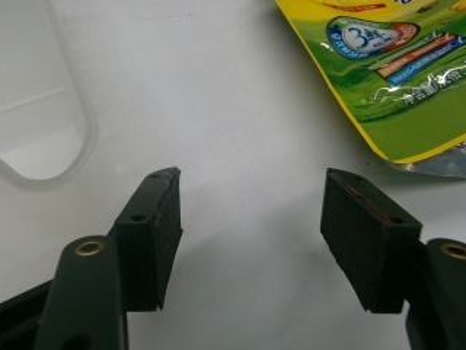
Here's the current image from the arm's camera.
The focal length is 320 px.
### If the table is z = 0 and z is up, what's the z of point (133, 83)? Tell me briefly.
Its height is 0mm.

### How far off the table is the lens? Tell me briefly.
It's 109mm up.

